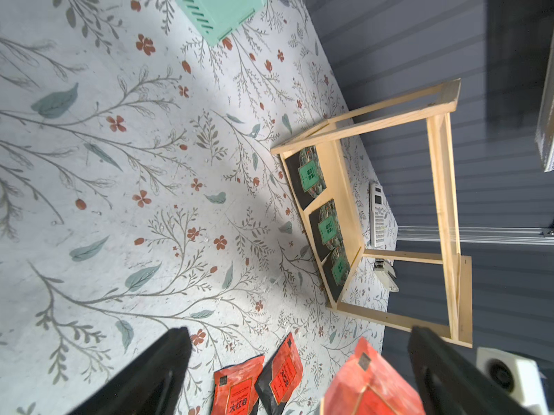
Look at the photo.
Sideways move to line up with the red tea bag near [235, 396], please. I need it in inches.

2.9 inches left

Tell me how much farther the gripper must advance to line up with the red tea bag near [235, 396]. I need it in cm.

9.1 centimetres

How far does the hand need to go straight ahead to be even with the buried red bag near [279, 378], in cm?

13.6 centimetres

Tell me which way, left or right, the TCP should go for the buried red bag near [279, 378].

left

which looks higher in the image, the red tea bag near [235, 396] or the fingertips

the fingertips

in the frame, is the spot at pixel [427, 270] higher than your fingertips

yes

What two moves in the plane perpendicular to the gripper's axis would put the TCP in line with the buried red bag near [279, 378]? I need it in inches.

1.0 inches left, then 10.8 inches down

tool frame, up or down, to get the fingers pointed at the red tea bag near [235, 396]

down

